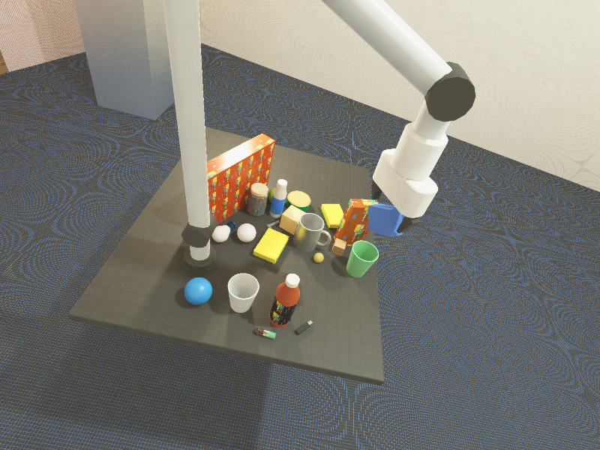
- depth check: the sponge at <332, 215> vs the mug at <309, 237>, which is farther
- That would be the sponge.
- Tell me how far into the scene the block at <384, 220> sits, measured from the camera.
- 66.8 cm from the camera.
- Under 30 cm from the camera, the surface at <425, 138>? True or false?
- false
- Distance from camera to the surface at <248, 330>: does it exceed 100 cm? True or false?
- false
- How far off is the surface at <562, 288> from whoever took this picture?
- Close to 223.7 cm.
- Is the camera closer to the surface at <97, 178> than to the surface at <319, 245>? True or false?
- false
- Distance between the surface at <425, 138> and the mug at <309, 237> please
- Best guess: 51.3 cm.
